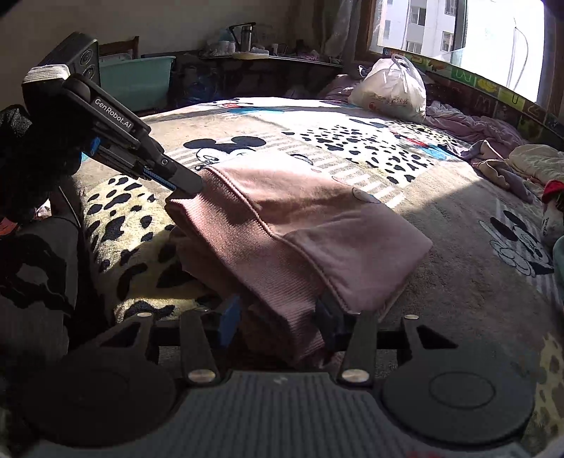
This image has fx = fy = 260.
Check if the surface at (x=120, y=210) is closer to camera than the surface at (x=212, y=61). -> Yes.
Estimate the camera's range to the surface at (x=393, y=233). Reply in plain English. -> In this image, the depth of the surface at (x=393, y=233) is roughly 18.5 centimeters.
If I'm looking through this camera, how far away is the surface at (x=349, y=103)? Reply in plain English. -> The surface at (x=349, y=103) appears at a camera distance of 114.9 centimeters.
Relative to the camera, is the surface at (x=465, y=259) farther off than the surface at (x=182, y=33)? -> No.
